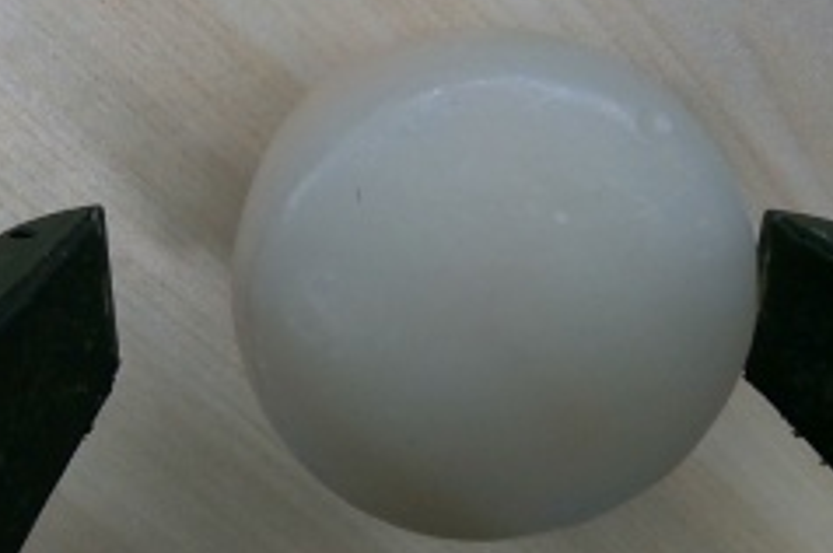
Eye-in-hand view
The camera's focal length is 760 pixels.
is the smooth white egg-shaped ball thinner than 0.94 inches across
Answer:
no
